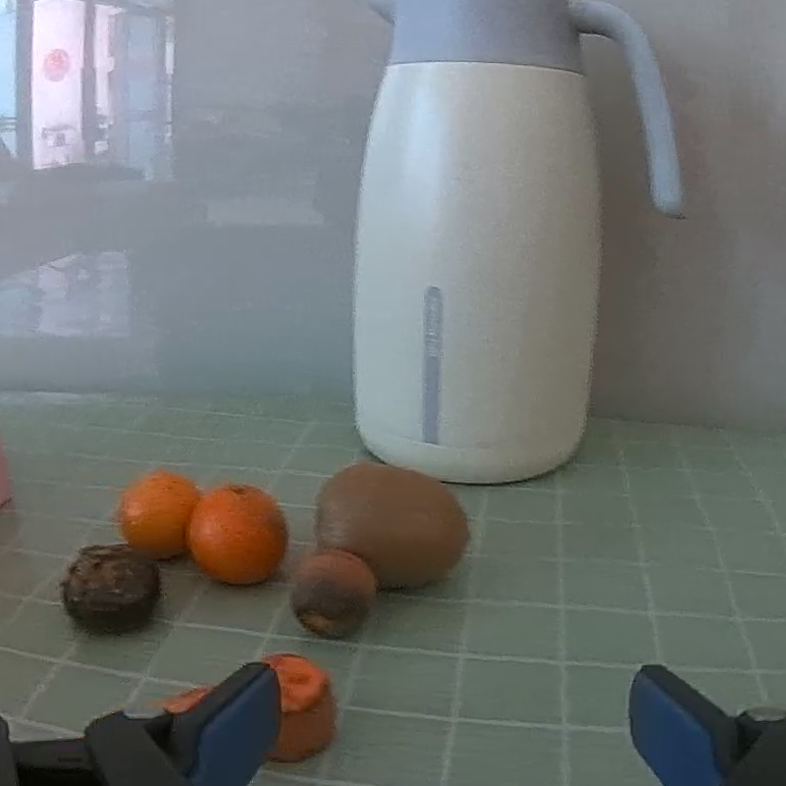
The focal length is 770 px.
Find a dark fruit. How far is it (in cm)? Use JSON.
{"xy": [113, 587], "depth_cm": 26.8}
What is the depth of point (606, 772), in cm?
22.6
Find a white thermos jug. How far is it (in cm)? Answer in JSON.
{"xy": [479, 234], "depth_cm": 33.9}
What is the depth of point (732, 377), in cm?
48.1
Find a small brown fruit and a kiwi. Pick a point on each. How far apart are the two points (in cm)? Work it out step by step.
Small brown fruit: pixel (331, 590), depth ≈ 27.1 cm
Kiwi: pixel (391, 523), depth ≈ 29.1 cm
Offset in the image plane ≈ 3.1 cm
Depth offset = 29.1 − 27.1 = 2.0 cm
Total distance = √(offset in the image plane² + depth offset²) = √(3.1² + 2.0²) = 3.7 cm
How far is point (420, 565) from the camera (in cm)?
29.4
